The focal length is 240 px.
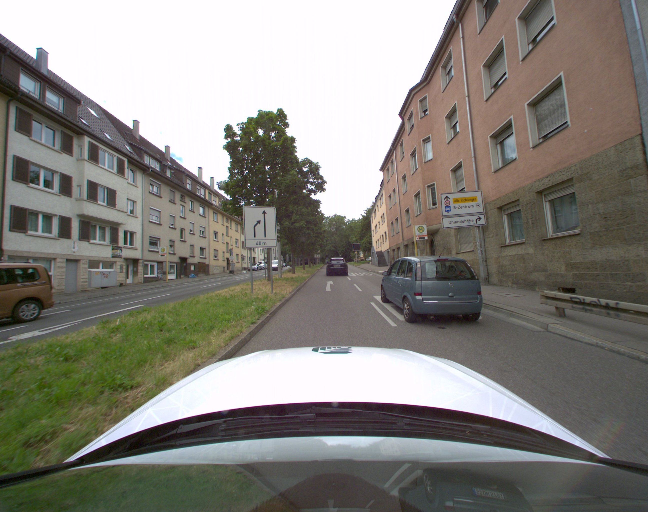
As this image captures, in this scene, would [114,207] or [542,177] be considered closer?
[542,177]

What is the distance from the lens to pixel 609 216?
5.89 metres

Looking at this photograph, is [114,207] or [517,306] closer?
[517,306]

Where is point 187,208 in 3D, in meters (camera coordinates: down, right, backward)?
(-5.92, -18.20, -31.26)

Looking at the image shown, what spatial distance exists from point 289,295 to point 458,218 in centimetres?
784

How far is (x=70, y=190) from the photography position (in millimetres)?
17082

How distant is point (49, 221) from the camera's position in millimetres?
16105

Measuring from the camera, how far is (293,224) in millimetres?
21376

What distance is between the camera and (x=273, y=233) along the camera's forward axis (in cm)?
979

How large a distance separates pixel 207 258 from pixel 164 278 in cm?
1315

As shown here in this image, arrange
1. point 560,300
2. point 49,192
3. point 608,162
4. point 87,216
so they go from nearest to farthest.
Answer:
point 560,300
point 608,162
point 49,192
point 87,216

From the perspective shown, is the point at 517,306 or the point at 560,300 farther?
the point at 517,306

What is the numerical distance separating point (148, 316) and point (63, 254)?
1761cm

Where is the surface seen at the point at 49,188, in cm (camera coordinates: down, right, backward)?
(-477, -2034, -1766)

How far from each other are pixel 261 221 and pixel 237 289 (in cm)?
394

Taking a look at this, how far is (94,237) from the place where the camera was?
63.0ft

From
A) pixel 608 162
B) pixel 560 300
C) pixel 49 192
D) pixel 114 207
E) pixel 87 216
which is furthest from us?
pixel 114 207

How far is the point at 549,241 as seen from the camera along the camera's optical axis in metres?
7.54

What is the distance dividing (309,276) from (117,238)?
661 inches

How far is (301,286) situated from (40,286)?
9290 millimetres

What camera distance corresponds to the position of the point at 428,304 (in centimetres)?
495

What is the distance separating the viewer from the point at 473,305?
192 inches

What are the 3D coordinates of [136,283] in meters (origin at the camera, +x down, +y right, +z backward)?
(2.59, -17.72, -22.37)
